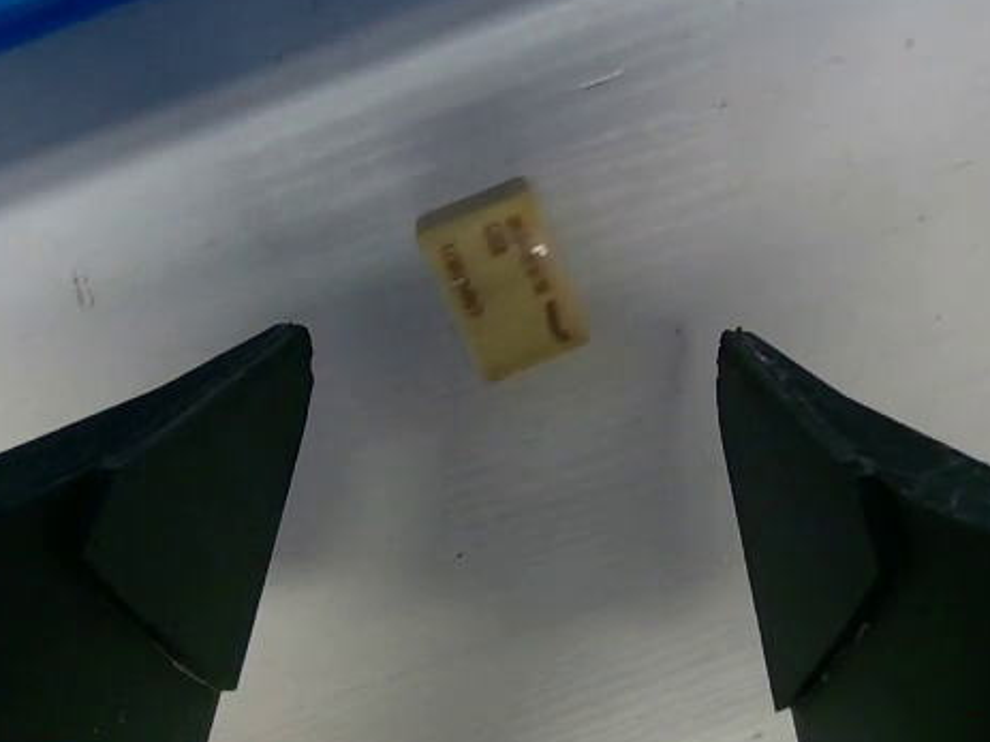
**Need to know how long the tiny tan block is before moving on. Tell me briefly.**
The longest visible dimension of the tiny tan block is 0.034 meters.

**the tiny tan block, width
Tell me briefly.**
The width across the tiny tan block works out to 0.021 meters.

